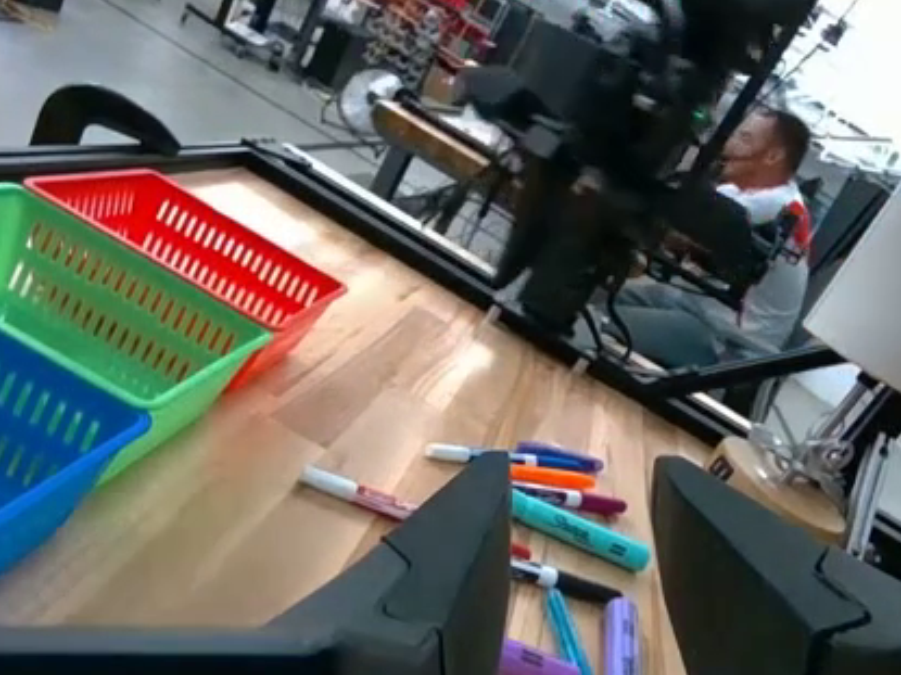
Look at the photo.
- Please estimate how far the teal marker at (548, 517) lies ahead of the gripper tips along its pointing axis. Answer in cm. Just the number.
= 29.2
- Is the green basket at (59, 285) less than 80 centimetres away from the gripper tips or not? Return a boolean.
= True
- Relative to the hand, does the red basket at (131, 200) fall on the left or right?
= left
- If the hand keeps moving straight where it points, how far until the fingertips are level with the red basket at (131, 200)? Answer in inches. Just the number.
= 14.2
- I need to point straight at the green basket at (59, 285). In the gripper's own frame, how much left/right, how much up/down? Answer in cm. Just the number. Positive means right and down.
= -25.7, 2.8
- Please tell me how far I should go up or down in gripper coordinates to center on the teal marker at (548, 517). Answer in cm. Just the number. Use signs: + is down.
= 18.7
